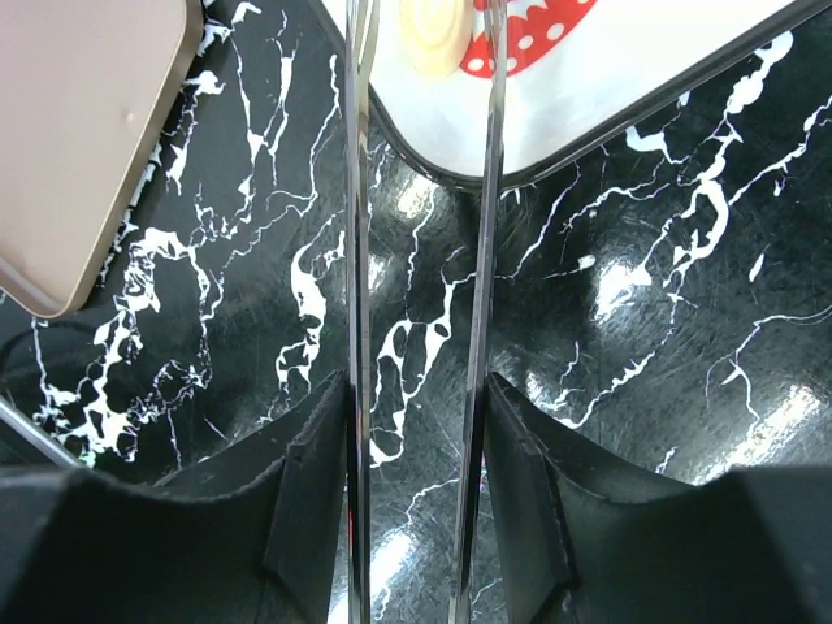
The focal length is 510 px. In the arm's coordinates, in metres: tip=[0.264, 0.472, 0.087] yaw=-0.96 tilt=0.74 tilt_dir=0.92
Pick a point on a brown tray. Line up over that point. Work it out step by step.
Brown tray: at (94, 70)
Going straight down, the gripper lands at: (463, 333)
Error right in the image: about -0.167 m
Error up in the image: about 0.118 m
Image right, in the arm's axes = (cos(yaw), sin(yaw)) = (cos(-0.96), sin(-0.96)) = (0.574, -0.819)
Image up, in the arm's axes = (-sin(yaw), cos(yaw)) = (0.819, 0.574)
Move = error right * image right + error up * image up = -0.167 * (0.574, -0.819) + 0.118 * (0.819, 0.574) = (0.001, 0.205) m
New position = tip + move = (0.264, 0.472) + (0.001, 0.205) = (0.265, 0.677) m
Length of the move = sqrt(0.001^2 + 0.205^2) = 0.205 m
Lined up before moving (within 0.02 m)? 0.205 >= 0.02, so no
